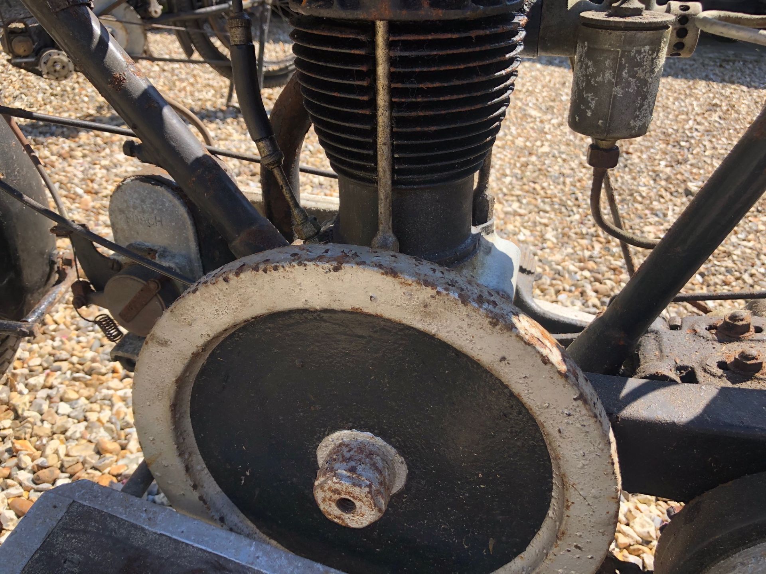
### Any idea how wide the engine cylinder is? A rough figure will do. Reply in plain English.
I'd say 12 centimeters.

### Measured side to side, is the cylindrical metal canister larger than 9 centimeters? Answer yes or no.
no

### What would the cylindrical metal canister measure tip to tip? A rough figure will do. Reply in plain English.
8 centimeters.

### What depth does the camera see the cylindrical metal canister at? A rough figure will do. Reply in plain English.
Somewhere near 55 centimeters.

